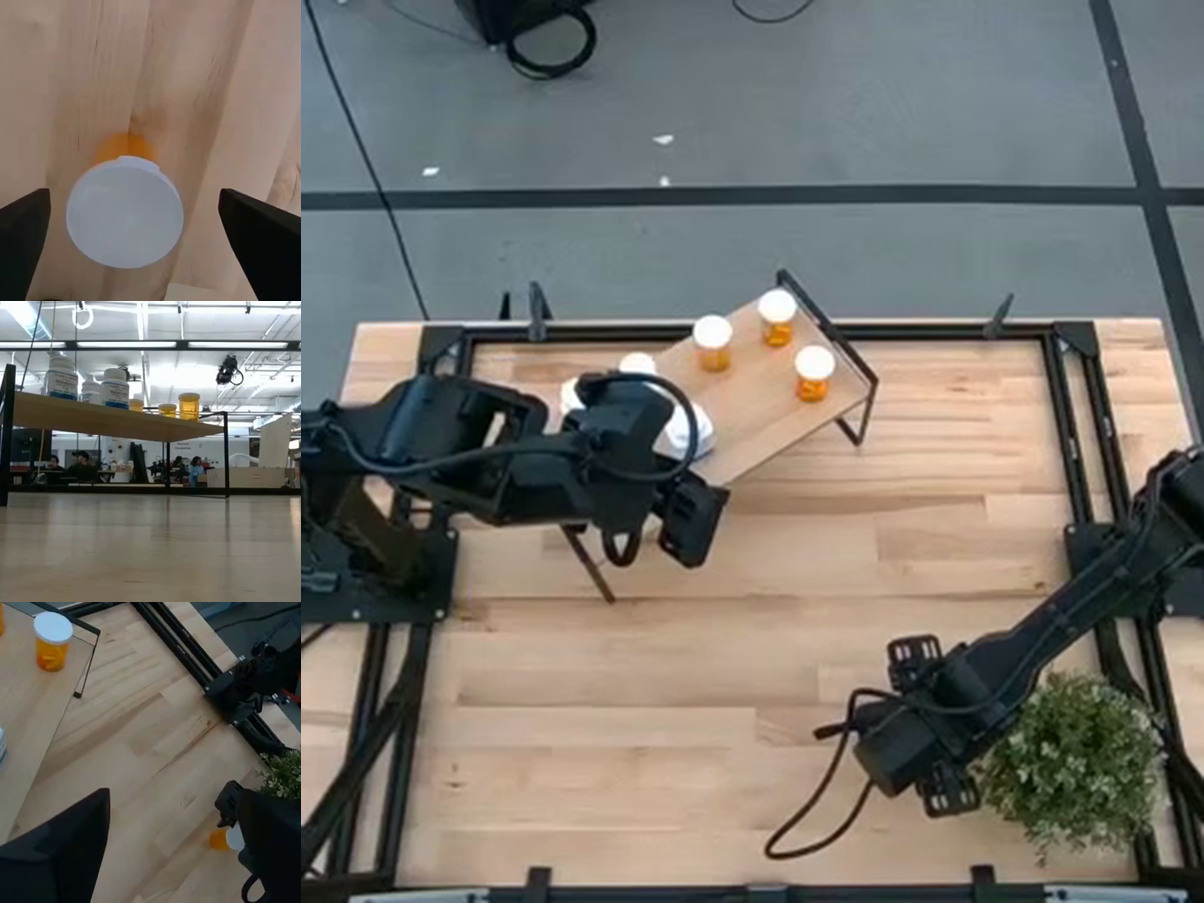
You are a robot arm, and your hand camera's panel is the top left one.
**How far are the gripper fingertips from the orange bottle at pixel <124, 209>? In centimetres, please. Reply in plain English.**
The distance from the fingertips to the orange bottle at pixel <124, 209> is 1.2 cm.

